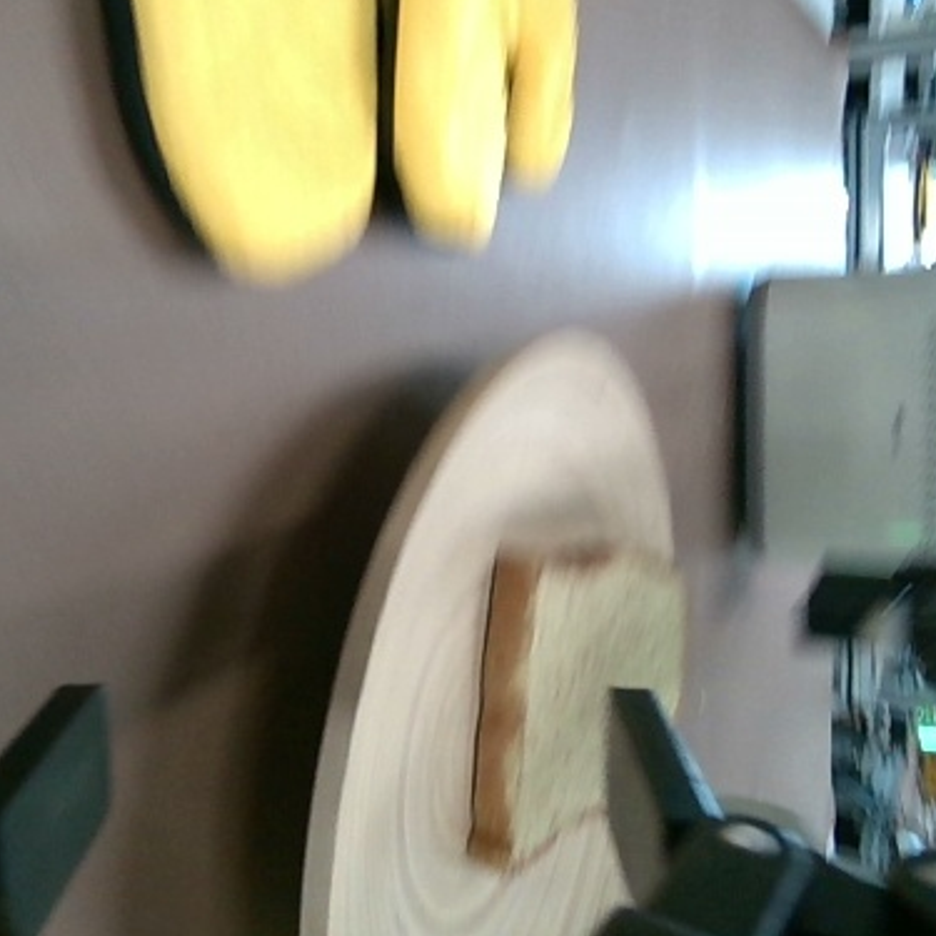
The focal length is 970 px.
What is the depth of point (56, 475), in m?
0.212
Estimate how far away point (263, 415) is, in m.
0.274
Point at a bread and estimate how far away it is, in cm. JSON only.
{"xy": [585, 622], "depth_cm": 37.5}
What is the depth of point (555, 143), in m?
0.408
